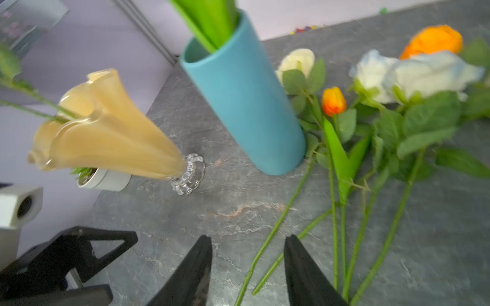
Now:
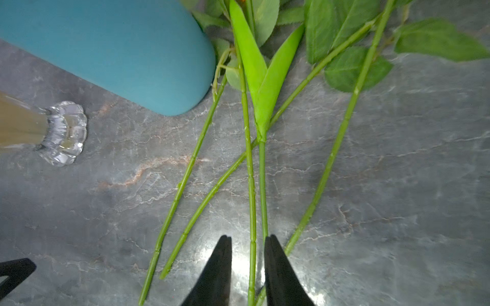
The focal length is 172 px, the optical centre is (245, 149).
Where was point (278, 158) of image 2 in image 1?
[351, 217]
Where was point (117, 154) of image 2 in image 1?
[224, 194]
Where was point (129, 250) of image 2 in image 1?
[225, 266]
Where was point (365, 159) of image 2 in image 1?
[421, 229]
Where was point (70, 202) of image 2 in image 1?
[182, 222]
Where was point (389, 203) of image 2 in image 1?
[444, 265]
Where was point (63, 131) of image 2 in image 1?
[190, 172]
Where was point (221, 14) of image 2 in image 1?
[314, 122]
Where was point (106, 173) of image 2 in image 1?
[214, 205]
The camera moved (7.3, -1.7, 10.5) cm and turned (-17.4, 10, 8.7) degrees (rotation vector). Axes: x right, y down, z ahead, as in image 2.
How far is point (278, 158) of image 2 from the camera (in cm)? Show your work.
Same point in image 1: (351, 217)
Lens distortion: small
With the camera's turn undone = (351, 217) rotated by (17.4, -10, -8.7) degrees = (313, 146)
Parallax in x = 313 − 278 = 35 px
Pixels from centre = 313 − 245 = 68 px
Depth = (focal length × move right − pixels from centre × move ahead) / parallax = (172 × 7.3 − 68 × 10.5) / 35 = (1255.6 − 714) / 35 = 541.6 / 35 = 15.5 cm
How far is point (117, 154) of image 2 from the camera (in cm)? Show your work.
Same point in image 1: (224, 194)
Lens distortion: small
With the camera's turn undone = (224, 194) rotated by (17.4, -10, -8.7) degrees = (197, 146)
Parallax in x = 197 − 117 = 80 px
Pixels from centre = 197 − 245 = -48 px
Depth = (focal length × move right − pixels from centre × move ahead) / parallax = (172 × 7.3 − (-48) × 10.5) / 80 = (1255.6 − (-504)) / 80 = 1759.6 / 80 = 22.0 cm
